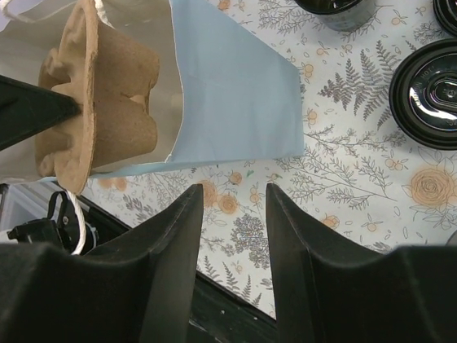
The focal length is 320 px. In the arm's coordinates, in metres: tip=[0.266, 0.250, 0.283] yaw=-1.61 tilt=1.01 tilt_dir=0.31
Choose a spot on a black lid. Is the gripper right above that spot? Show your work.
Black lid: pixel (443, 88)
Spot straight below the gripper: (343, 175)
Offset right in the picture: about 0.097 m
Offset up in the picture: about 0.074 m
Picture right, in the arm's axes = (cos(yaw), sin(yaw)) = (cos(-1.61), sin(-1.61)) = (-0.039, -0.999)
Picture up, in the arm's axes = (-sin(yaw), cos(yaw)) = (0.999, -0.039)
Move = offset right * picture right + offset up * picture up = 0.097 * (-0.039, -0.999) + 0.074 * (0.999, -0.039) = (0.070, -0.100) m
Target = tip + move = (0.266, 0.250) + (0.070, -0.100) = (0.336, 0.150) m
Distance to move = sqrt(0.070^2 + (-0.100)^2) = 0.122 m
Lined up (within 0.02 m)? 0.122 >= 0.02, so no
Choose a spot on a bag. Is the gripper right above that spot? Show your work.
Bag: pixel (226, 96)
Spot straight below the gripper: (343, 175)
Offset right in the picture: about -0.051 m
Offset up in the picture: about 0.065 m
Picture right, in the arm's axes = (cos(yaw), sin(yaw)) = (cos(-1.61), sin(-1.61)) = (-0.039, -0.999)
Picture up, in the arm's axes = (-sin(yaw), cos(yaw)) = (0.999, -0.039)
Move = offset right * picture right + offset up * picture up = -0.051 * (-0.039, -0.999) + 0.065 * (0.999, -0.039) = (0.067, 0.048) m
Target = tip + move = (0.266, 0.250) + (0.067, 0.048) = (0.333, 0.298) m
Distance to move = sqrt(0.067^2 + 0.048^2) = 0.082 m
Lined up (within 0.02 m)? 0.082 >= 0.02, so no
